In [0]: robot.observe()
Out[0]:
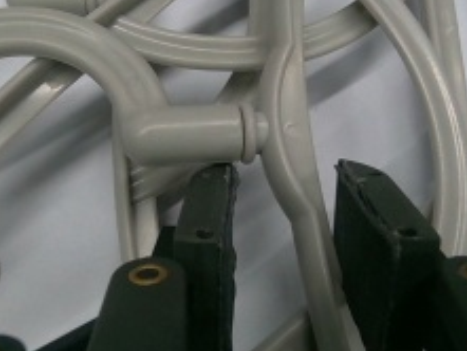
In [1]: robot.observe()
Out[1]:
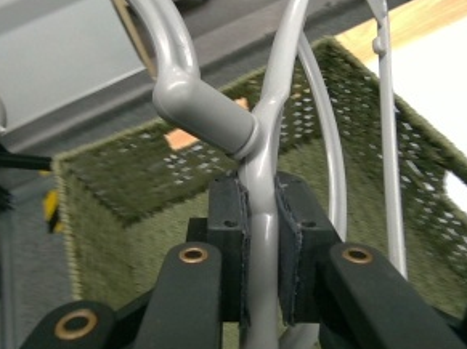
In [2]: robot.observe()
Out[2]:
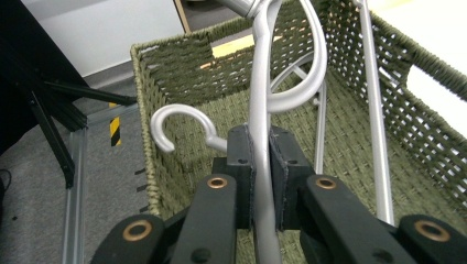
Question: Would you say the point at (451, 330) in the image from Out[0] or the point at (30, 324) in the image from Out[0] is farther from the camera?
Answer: the point at (30, 324) in the image from Out[0]

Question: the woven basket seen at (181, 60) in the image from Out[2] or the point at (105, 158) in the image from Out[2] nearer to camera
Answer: the woven basket seen at (181, 60) in the image from Out[2]

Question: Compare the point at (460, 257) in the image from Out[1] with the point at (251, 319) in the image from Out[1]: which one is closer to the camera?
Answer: the point at (251, 319) in the image from Out[1]

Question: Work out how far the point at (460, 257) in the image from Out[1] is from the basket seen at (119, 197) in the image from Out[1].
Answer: 29.0 centimeters

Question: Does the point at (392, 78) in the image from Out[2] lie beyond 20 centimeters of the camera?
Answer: yes

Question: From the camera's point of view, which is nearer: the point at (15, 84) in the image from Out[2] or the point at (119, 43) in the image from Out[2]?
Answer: the point at (15, 84) in the image from Out[2]

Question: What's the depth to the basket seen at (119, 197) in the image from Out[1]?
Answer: 33.2 centimeters

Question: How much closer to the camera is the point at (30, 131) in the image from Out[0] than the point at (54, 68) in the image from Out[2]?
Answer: 88.5 centimeters

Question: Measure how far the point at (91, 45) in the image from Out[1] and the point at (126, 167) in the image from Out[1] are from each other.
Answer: 112.7 centimeters

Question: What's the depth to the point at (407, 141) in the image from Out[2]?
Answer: 26.0 centimeters

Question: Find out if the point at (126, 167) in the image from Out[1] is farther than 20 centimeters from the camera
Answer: yes

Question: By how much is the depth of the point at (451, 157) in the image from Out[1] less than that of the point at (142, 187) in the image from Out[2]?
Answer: 78.2 centimeters

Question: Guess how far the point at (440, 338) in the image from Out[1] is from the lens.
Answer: 5.2 centimeters

